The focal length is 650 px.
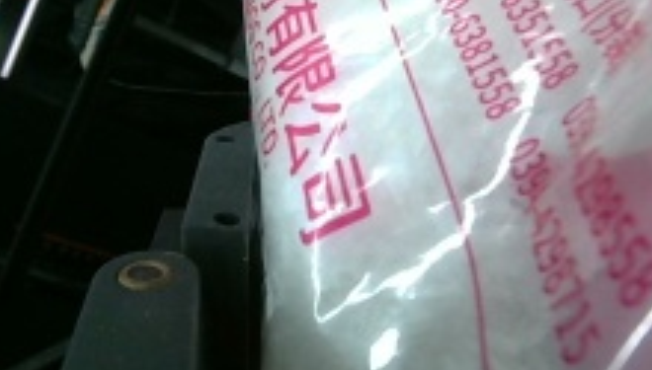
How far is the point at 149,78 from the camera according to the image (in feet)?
5.789

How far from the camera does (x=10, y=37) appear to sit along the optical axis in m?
1.648

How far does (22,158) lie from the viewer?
1698 mm

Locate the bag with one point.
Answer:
(585, 193)

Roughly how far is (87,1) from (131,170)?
1.508 ft

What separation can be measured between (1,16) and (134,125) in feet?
1.441

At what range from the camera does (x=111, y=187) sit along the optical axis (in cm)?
177.5

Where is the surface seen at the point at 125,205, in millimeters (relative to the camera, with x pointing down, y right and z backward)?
(59, -572, -1812)

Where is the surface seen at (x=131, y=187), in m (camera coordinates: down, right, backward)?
(0.008, -0.545, -1.782)

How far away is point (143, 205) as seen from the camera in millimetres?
1813

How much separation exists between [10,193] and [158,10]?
0.654 meters

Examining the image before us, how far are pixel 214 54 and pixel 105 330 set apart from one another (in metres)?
1.648

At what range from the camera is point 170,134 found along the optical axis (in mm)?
1841

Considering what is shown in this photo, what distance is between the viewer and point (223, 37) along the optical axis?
1681mm

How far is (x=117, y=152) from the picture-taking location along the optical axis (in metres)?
1.729
